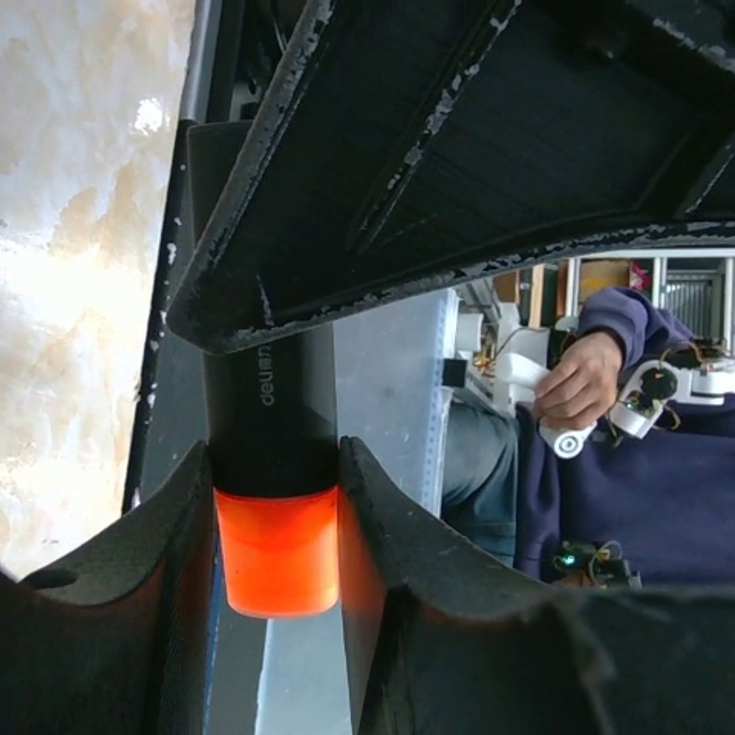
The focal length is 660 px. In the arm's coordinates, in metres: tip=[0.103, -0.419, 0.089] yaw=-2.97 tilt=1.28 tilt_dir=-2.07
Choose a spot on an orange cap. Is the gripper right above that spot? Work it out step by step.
Orange cap: at (277, 529)
Going straight down, the gripper lands at: (26, 434)
Offset right in the picture: about -0.010 m, ignoring height (the point only appears right of the landing spot because of the viewpoint)
Offset up in the picture: about -0.013 m
Picture right, in the arm's axes = (cos(yaw), sin(yaw)) = (cos(-2.97), sin(-2.97)) = (-0.985, -0.171)
Picture up, in the arm's axes = (-sin(yaw), cos(yaw)) = (0.171, -0.985)
Move = offset right * picture right + offset up * picture up = -0.010 * (-0.985, -0.171) + (-0.013) * (0.171, -0.985) = (0.008, 0.015) m
Goal = tip + move = (0.103, -0.419) + (0.008, 0.015) = (0.111, -0.404) m
Distance to move = sqrt(0.008^2 + 0.015^2) = 0.017 m
Lined up (within 0.02 m)? 0.017 < 0.02, so yes
